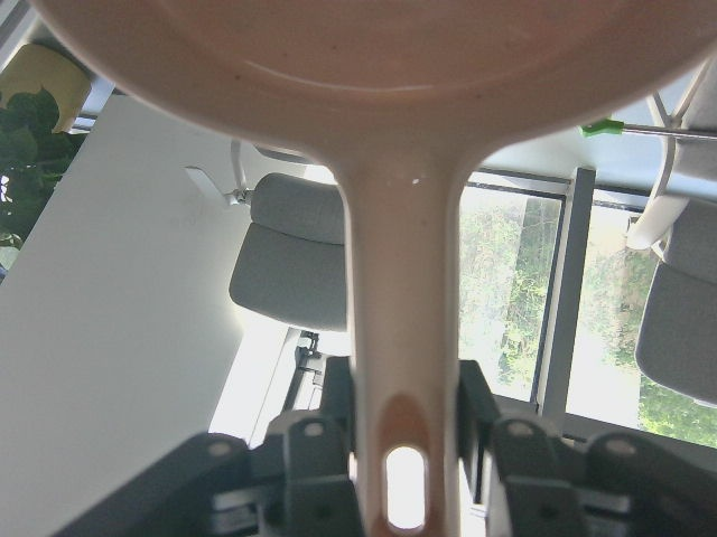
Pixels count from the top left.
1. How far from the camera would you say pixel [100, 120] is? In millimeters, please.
Approximately 2265 mm.
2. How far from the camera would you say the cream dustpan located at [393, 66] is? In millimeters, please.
Approximately 157 mm.
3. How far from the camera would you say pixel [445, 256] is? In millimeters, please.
Approximately 133 mm.
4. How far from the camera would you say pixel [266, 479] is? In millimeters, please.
Approximately 101 mm.
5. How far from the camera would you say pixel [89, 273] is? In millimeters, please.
Approximately 2016 mm.
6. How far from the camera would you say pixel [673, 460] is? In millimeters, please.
Approximately 95 mm.
